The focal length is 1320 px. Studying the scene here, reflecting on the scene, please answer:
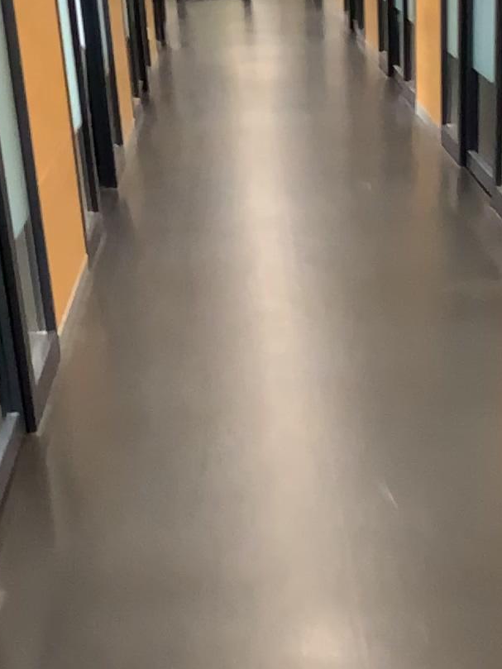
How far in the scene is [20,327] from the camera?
4.07 m

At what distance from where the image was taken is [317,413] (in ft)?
12.7

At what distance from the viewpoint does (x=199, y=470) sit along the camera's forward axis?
11.6 feet

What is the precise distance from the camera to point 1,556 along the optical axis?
315 centimetres

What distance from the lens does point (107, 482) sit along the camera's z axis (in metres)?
3.51

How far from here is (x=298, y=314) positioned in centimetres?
472

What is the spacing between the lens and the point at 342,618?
9.11 feet

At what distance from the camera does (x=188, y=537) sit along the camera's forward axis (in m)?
3.17
